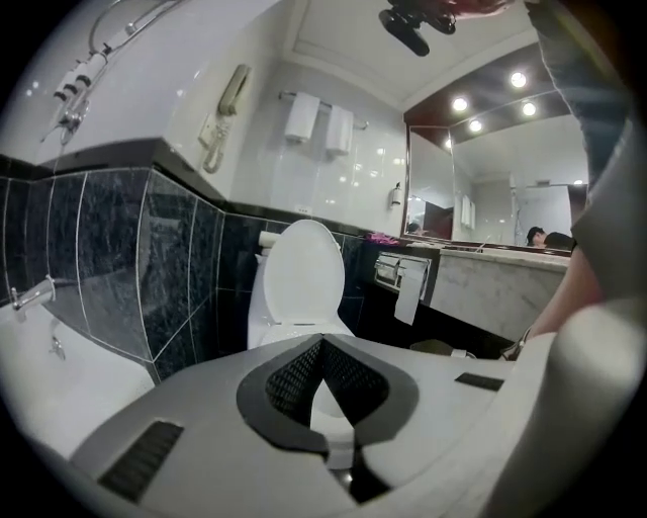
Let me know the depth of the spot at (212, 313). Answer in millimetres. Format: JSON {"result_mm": 664}
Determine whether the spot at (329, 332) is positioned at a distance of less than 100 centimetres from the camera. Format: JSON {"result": true}
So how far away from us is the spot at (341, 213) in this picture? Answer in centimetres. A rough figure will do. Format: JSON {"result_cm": 91}
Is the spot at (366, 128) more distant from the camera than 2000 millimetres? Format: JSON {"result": false}
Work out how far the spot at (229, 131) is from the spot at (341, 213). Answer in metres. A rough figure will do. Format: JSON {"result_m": 0.71}
